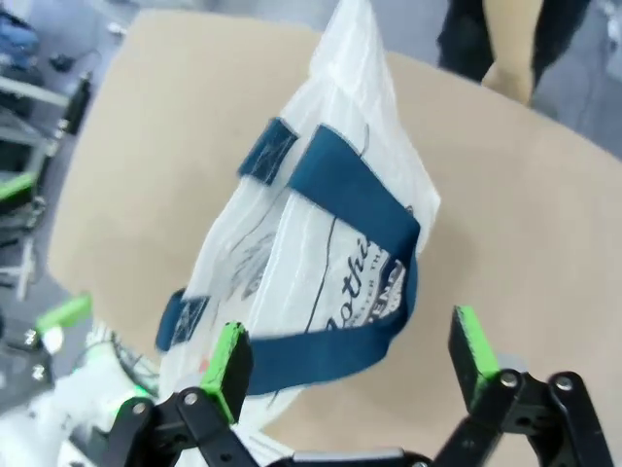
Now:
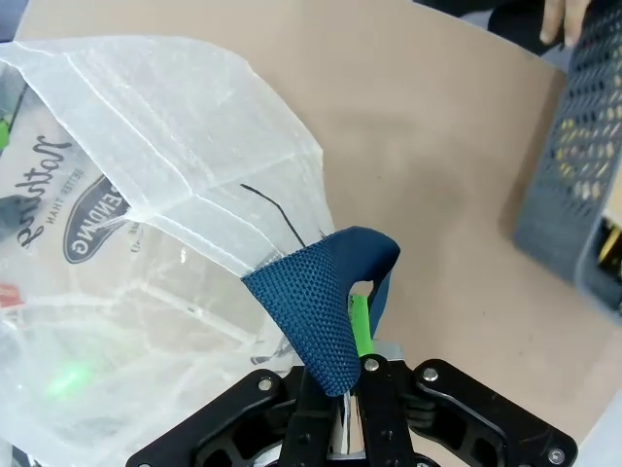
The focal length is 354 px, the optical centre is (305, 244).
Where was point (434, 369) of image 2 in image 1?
[569, 377]
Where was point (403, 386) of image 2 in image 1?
on the gripper
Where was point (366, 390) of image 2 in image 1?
on the gripper
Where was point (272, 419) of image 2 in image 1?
on the gripper
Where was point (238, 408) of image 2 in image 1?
on the gripper
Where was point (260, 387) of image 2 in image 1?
on the gripper
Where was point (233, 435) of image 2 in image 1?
on the gripper
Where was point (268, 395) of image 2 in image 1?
on the gripper
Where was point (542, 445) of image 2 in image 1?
on the gripper
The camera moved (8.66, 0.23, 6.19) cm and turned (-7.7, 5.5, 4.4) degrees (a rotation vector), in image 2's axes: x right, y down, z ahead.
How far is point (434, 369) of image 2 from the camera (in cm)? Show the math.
Same point in image 1: (569, 377)
Lens distortion: too large to triangulate
Depth ~ 9.2 cm
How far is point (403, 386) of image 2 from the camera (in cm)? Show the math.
Same point in image 1: it moves with the camera, so can't triangulate
Depth ~ 9.1 cm
